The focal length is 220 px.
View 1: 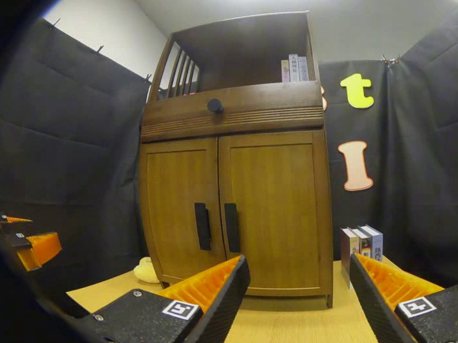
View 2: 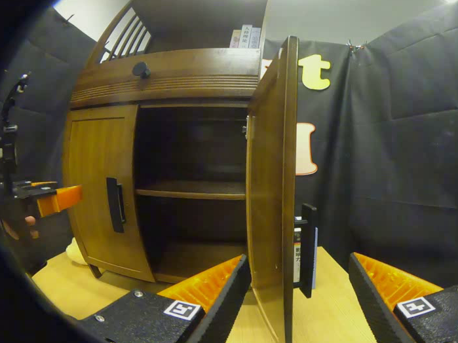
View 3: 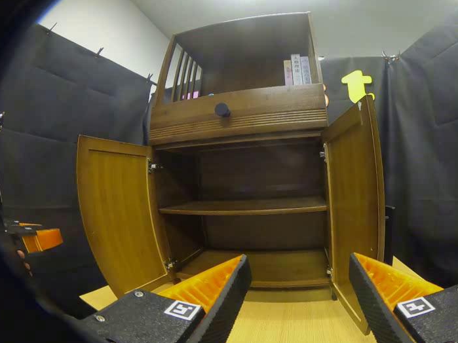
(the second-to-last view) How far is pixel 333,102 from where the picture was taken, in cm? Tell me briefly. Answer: Pixel 333,102 sits 100.9 centimetres from the camera.
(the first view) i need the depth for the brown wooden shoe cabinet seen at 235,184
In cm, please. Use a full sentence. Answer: By my estimate, the brown wooden shoe cabinet seen at 235,184 is 53.7 centimetres from the camera.
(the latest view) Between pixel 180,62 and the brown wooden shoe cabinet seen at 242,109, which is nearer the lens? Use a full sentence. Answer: Looking at the brown wooden shoe cabinet seen at 242,109 and pixel 180,62, what sits nearer the lens is the brown wooden shoe cabinet seen at 242,109.
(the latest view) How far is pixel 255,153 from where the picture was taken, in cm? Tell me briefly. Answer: Pixel 255,153 appears at a camera distance of 89.5 centimetres.
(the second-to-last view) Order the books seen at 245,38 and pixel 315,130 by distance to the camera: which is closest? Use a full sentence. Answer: Depth-wise, of the books seen at 245,38 and pixel 315,130, the nearer is the books seen at 245,38.
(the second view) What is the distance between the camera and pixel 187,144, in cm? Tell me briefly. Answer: The distance between the lens and pixel 187,144 is 77.8 centimetres.
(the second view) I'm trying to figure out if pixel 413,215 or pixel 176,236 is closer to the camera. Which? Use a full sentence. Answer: Of the two, pixel 413,215 and pixel 176,236, the one nearest the camera is pixel 413,215.
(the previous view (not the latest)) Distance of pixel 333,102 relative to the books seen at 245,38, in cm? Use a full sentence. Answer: From the books seen at 245,38 to pixel 333,102 it is 66.4 centimetres.
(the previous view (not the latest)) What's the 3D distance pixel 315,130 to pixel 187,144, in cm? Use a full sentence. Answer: The real-world distance between pixel 315,130 and pixel 187,144 is approximately 68.3 centimetres.
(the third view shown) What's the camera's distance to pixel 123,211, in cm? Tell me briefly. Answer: The camera sees pixel 123,211 at a depth of 55.1 centimetres.
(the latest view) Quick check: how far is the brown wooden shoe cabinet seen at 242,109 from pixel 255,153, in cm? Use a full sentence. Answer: Pixel 255,153 lies at a distance from the brown wooden shoe cabinet seen at 242,109 of about 34.7 centimetres.
